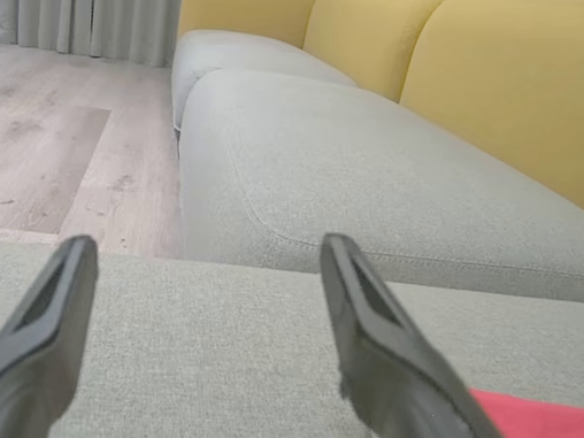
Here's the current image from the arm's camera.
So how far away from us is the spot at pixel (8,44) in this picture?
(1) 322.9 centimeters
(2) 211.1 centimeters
1
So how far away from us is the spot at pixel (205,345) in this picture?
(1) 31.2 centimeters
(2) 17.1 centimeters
1
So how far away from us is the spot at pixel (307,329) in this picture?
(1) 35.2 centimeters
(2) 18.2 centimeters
1
